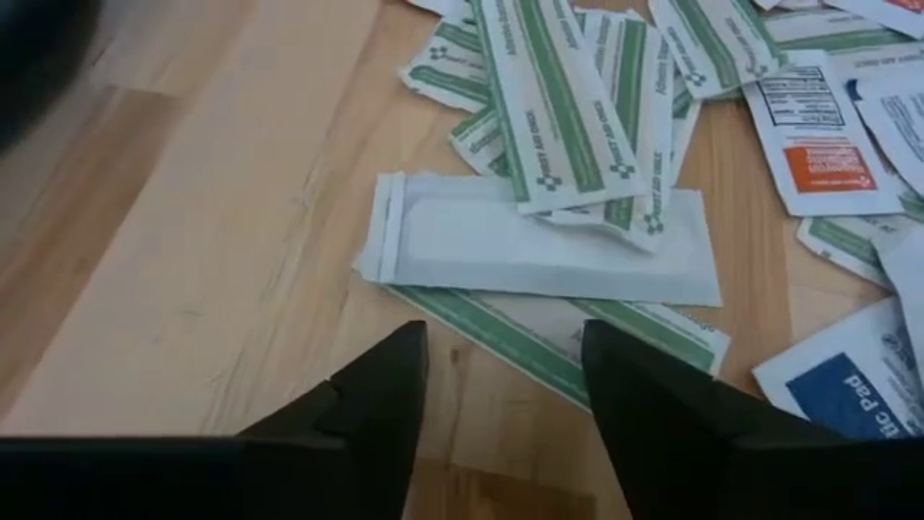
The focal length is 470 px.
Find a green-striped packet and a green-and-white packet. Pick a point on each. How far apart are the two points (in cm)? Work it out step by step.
Green-striped packet: at (569, 150), depth: about 11.4 cm
Green-and-white packet: at (527, 327), depth: about 10.2 cm
Difference across the image: about 4.3 cm
Depth difference = 11.4 - 10.2 = 1.2 cm
Total distance = sqrt(difference across the image^2 + depth difference^2) = sqrt(4.3^2 + 1.2^2) = 4.5 cm
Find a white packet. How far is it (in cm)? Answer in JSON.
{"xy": [832, 181], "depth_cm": 11.4}
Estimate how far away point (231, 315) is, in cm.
10.2
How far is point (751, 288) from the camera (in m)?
0.105
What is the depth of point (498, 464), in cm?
9.2
